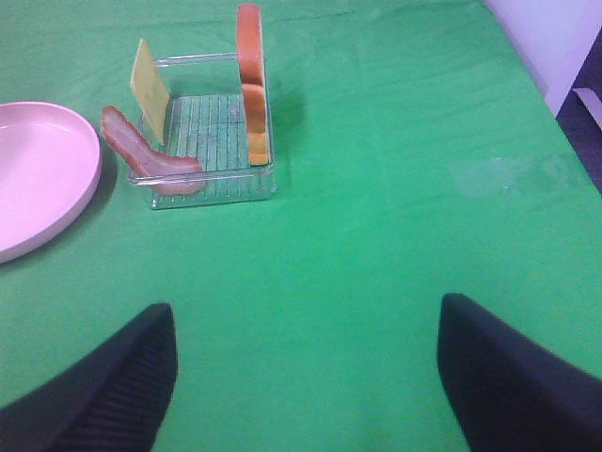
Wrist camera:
Cropping away the half of the image without the bacon strip located at 118,131, which half would be kept, right or left?
(A) right
(B) left

B

If the photo were mistakenly rotated 180 degrees and then flipped top-to-bottom, which side of centre would the bacon strip located at 118,131 be on, left or right?
(A) right
(B) left

A

